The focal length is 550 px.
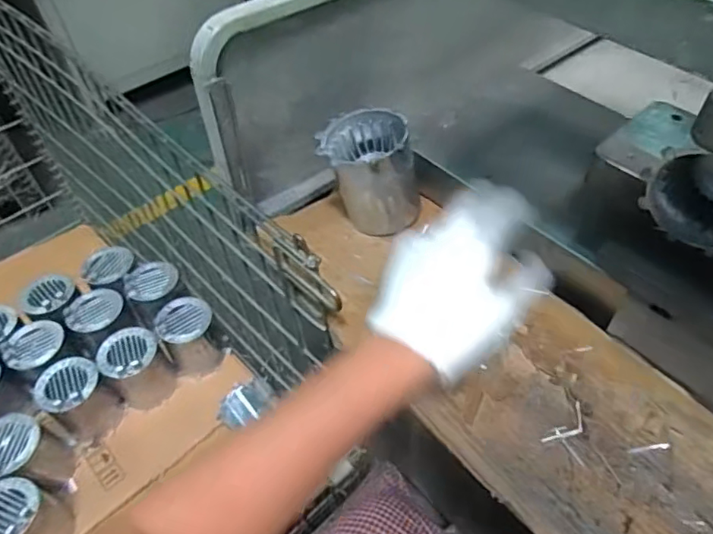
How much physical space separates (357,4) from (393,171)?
0.192 metres

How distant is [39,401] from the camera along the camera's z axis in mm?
834

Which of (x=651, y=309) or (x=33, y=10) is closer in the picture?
(x=651, y=309)

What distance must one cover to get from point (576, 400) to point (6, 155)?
1557mm

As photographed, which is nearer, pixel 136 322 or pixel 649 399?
pixel 649 399

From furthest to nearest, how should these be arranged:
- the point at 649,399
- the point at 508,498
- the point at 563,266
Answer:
the point at 563,266 → the point at 649,399 → the point at 508,498

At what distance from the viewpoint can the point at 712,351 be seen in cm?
44.5

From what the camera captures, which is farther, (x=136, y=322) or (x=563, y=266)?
(x=136, y=322)

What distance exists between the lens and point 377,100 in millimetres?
692

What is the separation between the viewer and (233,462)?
353 millimetres

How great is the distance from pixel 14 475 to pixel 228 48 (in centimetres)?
63.8

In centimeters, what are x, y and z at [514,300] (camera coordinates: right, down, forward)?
(12.0, 2.5, 40.6)

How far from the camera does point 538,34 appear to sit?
0.942 m

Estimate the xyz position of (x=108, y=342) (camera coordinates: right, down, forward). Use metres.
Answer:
(-0.387, 0.118, 0.889)

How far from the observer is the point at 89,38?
1.835 metres

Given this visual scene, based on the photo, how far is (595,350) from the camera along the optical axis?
51.5cm

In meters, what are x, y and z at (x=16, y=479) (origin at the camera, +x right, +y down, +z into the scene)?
(-0.446, 0.281, 0.761)

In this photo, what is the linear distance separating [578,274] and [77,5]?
178.7 centimetres

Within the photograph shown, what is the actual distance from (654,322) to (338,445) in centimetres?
30.7

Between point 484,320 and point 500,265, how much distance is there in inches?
1.72

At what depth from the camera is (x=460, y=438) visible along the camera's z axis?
466mm

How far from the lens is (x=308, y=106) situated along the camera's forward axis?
2.119 ft

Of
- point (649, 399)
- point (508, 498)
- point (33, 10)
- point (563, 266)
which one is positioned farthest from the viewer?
point (33, 10)
